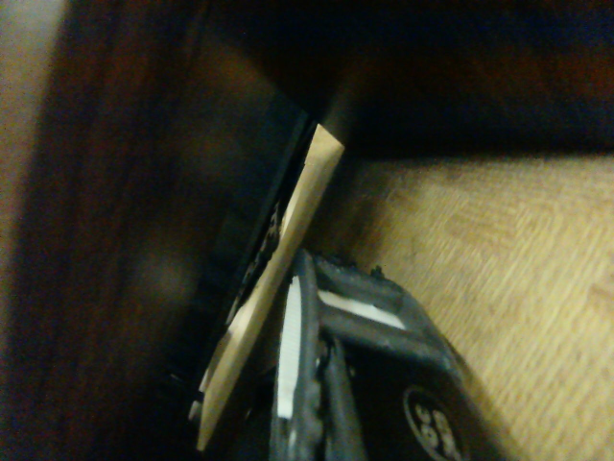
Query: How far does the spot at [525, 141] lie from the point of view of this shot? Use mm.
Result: 100 mm
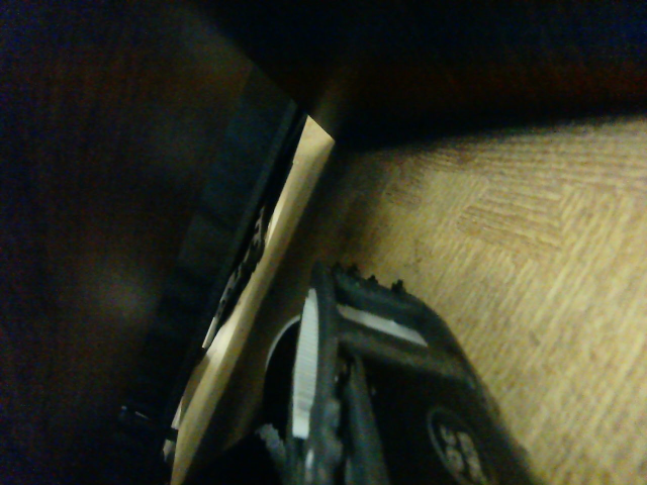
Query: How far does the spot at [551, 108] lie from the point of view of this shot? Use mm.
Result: 82 mm
